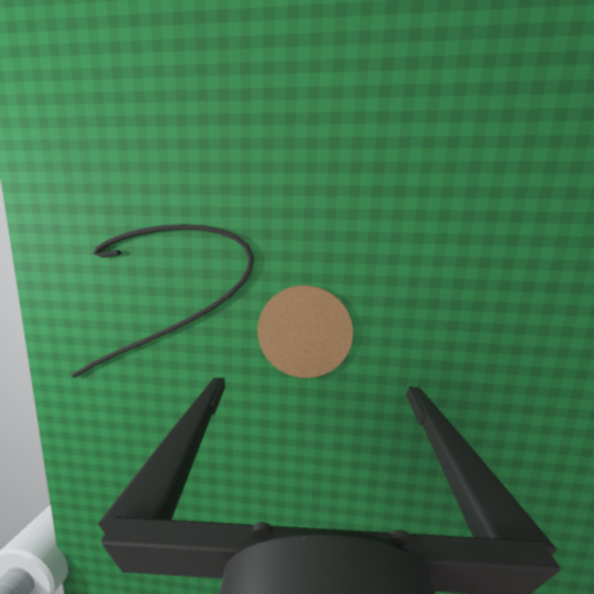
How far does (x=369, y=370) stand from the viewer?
248 mm

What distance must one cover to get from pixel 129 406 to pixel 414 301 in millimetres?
333

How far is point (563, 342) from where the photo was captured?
0.23m

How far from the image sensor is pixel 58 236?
0.26m

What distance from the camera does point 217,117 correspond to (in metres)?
0.22

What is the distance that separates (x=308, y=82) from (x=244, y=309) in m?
0.21

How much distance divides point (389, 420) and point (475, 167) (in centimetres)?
25.4

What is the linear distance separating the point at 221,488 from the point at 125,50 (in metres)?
0.46

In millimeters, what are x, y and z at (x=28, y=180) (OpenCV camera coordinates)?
(-276, -119, 248)

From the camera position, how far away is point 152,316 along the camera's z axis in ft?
0.85

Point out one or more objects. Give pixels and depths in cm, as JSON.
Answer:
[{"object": "coaster", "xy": [304, 331], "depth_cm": 24.3}]

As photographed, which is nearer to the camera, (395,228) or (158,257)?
(395,228)

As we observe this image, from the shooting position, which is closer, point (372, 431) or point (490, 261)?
point (490, 261)

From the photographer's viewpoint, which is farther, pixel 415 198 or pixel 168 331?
pixel 168 331

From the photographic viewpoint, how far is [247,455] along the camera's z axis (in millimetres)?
276

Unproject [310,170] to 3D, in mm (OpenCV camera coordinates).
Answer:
(12, -117, 223)

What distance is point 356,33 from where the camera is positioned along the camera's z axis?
7.99 inches

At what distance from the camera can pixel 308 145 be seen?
22.0 cm
